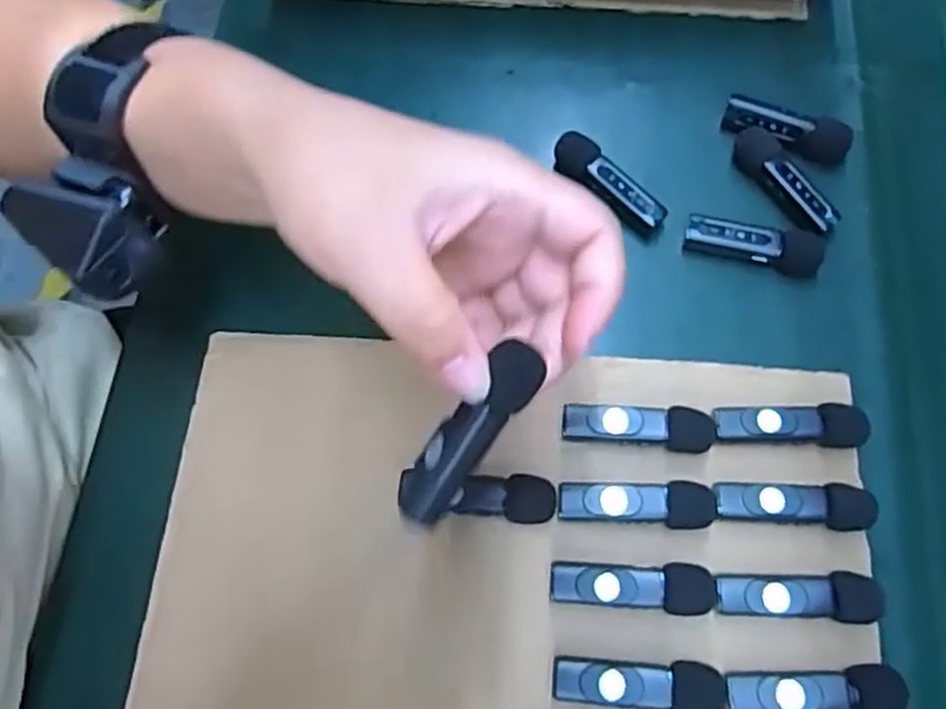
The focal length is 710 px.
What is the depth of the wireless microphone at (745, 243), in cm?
34.6
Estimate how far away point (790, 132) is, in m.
0.358
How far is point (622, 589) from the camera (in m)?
0.278
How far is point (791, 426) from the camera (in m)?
0.302
